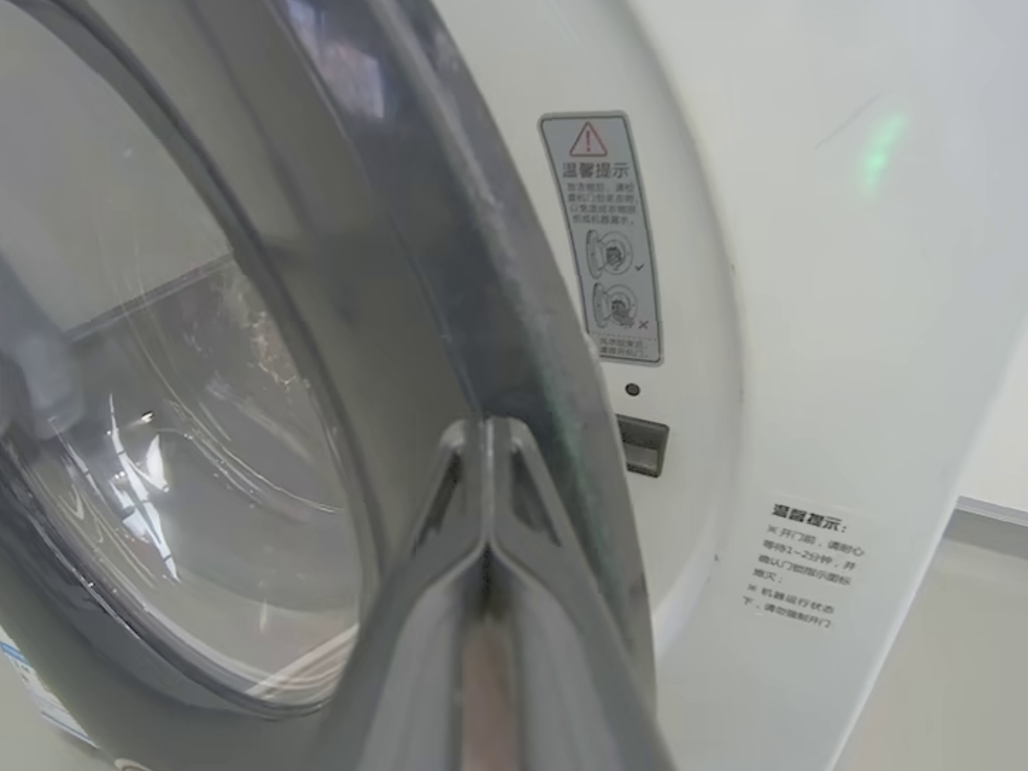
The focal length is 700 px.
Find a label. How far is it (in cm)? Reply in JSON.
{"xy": [584, 138], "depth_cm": 21.2}
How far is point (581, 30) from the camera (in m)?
0.196
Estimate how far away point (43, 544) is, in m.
0.346
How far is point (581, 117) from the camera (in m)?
0.209
